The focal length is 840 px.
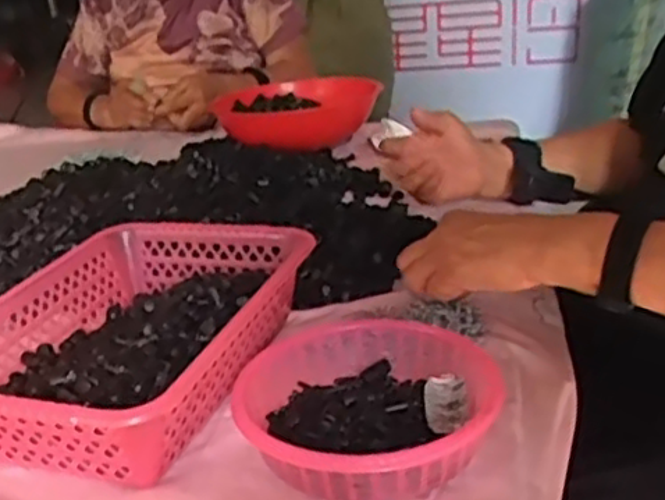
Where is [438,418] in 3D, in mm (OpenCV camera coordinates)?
(69, 110, 545)

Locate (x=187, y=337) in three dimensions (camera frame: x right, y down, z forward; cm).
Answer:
(-11.2, 6.7, 63.3)

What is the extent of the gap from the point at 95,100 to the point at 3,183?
270 mm

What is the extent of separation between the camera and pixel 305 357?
0.633m

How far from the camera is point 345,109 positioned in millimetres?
1179

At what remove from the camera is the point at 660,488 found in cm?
63.4

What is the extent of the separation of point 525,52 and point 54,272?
5.420 feet

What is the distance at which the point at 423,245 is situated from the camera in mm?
693

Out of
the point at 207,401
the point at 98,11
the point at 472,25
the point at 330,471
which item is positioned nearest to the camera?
the point at 330,471

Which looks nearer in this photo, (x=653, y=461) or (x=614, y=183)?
(x=653, y=461)

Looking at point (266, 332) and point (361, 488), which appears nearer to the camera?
point (361, 488)

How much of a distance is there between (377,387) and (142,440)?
17.6 cm

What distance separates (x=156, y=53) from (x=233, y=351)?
0.913 metres

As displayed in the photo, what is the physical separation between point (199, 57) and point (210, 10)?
7.7cm

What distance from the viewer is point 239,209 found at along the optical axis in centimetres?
93.5

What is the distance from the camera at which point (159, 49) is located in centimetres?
138.1

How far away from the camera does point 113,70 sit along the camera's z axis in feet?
4.725

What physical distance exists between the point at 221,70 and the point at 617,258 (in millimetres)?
912

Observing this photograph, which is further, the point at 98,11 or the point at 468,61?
the point at 468,61

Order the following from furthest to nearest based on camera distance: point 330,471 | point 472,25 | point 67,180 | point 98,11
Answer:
point 472,25
point 98,11
point 67,180
point 330,471

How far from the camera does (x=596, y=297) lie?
2.058 feet

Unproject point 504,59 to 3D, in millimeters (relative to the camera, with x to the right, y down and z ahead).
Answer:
(422, -470, 2135)

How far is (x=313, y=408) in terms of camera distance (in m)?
0.569
